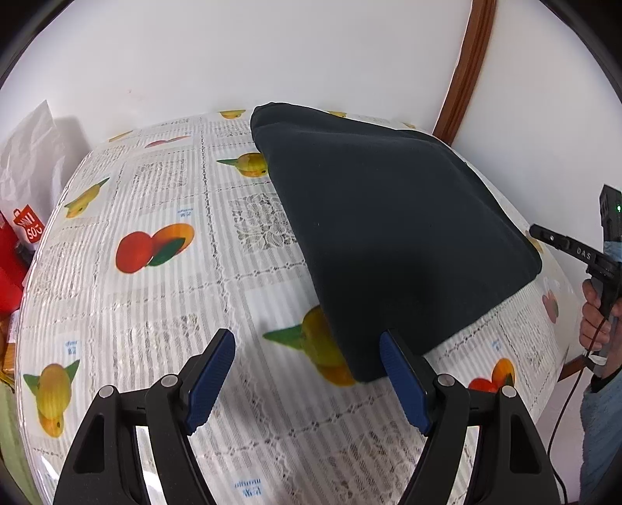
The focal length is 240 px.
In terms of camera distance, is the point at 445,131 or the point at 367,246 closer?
the point at 367,246

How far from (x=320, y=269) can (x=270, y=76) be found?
498 mm

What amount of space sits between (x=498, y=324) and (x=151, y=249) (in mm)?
374

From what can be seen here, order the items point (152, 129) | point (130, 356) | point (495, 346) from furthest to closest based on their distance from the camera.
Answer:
point (152, 129) → point (495, 346) → point (130, 356)

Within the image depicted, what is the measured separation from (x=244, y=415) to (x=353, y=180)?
0.21 metres

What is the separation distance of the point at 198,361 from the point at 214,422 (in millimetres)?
76

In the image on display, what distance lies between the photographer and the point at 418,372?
75 millimetres

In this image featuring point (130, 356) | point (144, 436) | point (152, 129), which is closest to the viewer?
point (144, 436)

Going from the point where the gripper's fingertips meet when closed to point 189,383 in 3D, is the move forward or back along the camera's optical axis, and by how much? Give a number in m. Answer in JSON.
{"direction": "back", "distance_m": 0.062}

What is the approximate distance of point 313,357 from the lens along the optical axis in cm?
15.9

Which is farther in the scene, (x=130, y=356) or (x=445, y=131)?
(x=445, y=131)

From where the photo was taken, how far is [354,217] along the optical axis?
18.9cm

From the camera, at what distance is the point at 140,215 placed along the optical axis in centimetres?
22.1

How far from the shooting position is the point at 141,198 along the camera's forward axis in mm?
237

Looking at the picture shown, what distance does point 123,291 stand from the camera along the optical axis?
0.539ft

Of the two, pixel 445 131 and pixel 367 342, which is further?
pixel 445 131

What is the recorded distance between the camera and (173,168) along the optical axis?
0.929ft

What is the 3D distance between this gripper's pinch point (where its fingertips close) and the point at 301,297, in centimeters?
6.1

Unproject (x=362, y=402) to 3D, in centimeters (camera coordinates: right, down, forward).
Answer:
(3.9, 9.5, 14.3)

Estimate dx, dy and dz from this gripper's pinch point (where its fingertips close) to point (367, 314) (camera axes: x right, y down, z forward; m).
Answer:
(0.040, -0.003, 0.019)

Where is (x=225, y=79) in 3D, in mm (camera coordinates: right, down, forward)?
(-176, -405, 377)

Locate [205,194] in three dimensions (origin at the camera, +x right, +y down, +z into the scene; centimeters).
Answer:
(-11.9, -8.4, 25.4)

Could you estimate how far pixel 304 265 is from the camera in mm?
211

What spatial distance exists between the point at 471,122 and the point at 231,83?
2.317 ft

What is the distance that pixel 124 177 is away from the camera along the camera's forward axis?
0.26m

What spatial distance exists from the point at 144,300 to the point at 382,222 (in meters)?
0.21

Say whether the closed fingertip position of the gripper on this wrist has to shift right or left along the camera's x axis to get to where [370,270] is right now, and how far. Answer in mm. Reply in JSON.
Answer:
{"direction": "right", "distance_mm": 45}
